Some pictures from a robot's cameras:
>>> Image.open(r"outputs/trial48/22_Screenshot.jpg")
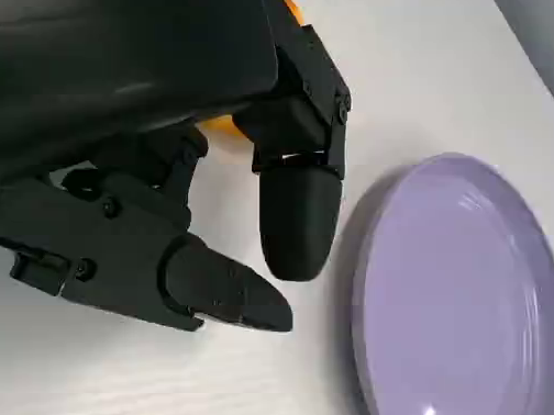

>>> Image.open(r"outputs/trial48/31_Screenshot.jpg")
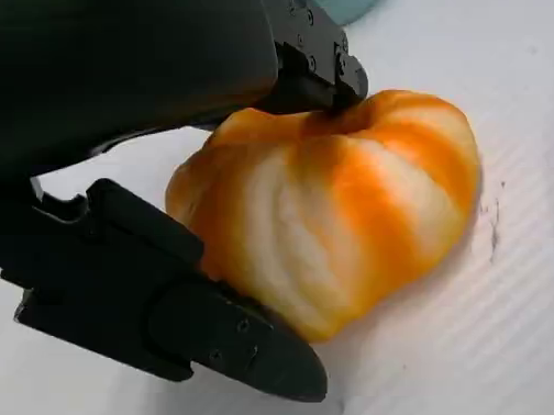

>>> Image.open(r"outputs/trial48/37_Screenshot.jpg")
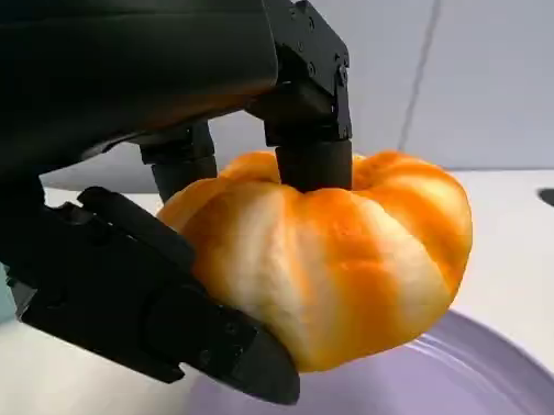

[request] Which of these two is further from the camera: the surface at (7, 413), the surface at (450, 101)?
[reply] the surface at (450, 101)
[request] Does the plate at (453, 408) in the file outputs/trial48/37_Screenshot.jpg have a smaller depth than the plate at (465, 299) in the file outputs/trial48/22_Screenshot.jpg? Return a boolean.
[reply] true
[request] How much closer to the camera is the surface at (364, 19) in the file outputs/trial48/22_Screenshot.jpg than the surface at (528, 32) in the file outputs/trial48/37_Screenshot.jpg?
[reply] 13.9 centimetres
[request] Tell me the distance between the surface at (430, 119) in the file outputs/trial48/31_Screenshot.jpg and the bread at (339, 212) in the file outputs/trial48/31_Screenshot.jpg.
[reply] 4.3 centimetres
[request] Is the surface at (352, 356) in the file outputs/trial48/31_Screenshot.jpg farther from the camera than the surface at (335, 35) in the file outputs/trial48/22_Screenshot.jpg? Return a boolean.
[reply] false
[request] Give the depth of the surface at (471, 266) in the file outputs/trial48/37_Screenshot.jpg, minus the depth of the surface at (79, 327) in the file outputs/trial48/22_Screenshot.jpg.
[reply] 19.4 centimetres
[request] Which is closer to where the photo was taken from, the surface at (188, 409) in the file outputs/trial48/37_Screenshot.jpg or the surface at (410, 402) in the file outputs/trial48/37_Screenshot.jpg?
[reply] the surface at (188, 409) in the file outputs/trial48/37_Screenshot.jpg
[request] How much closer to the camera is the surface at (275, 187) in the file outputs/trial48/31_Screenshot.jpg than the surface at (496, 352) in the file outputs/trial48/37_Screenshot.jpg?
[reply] 13.4 centimetres
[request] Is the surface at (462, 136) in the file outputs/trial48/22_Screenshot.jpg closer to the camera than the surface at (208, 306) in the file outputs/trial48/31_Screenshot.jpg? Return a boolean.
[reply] false
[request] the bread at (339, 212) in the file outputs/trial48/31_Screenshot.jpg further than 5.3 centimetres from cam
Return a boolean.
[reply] true
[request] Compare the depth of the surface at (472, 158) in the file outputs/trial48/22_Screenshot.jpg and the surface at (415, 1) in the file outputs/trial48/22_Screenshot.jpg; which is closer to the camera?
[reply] the surface at (472, 158) in the file outputs/trial48/22_Screenshot.jpg
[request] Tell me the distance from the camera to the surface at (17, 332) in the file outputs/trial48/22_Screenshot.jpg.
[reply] 14.3 centimetres
